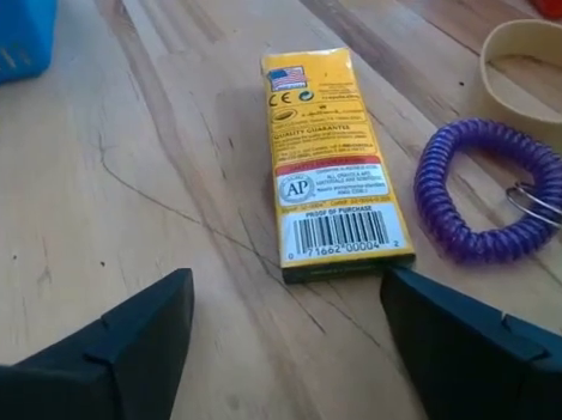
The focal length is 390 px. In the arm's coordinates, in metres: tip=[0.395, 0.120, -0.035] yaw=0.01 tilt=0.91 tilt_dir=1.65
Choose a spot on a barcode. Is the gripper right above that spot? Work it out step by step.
Barcode: at (355, 227)
Going straight down, the gripper lands at: (298, 281)
Error right in the picture ≈ 0.015 m
Error up in the picture ≈ 0.007 m
Picture right, in the arm's axes = (cos(yaw), sin(yaw)) = (cos(0.01), sin(0.01)) = (1.000, 0.010)
Picture up, in the arm's axes = (-sin(yaw), cos(yaw)) = (-0.010, 1.000)
Move = error right * picture right + error up * picture up = 0.015 * (1.000, 0.010) + 0.007 * (-0.010, 1.000) = (0.015, 0.007) m
Goal = tip + move = (0.395, 0.120) + (0.015, 0.007) = (0.410, 0.127) m
Distance to move = sqrt(0.015^2 + 0.007^2) = 0.017 m
Lined up (within 0.02 m)? 0.017 < 0.02, so yes
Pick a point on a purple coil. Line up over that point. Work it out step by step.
Purple coil: at (505, 244)
Going straight down, the gripper lands at: (298, 281)
Error right in the picture ≈ 0.052 m
Error up in the picture ≈ 0.003 m
Picture right, in the arm's axes = (cos(yaw), sin(yaw)) = (cos(0.01), sin(0.01)) = (1.000, 0.010)
Picture up, in the arm's axes = (-sin(yaw), cos(yaw)) = (-0.010, 1.000)
Move = error right * picture right + error up * picture up = 0.052 * (1.000, 0.010) + 0.003 * (-0.010, 1.000) = (0.052, 0.004) m
Goal = tip + move = (0.395, 0.120) + (0.052, 0.004) = (0.447, 0.124) m
Distance to move = sqrt(0.052^2 + 0.004^2) = 0.052 m
Lined up before moving (within 0.02 m)? 0.052 >= 0.02, so no
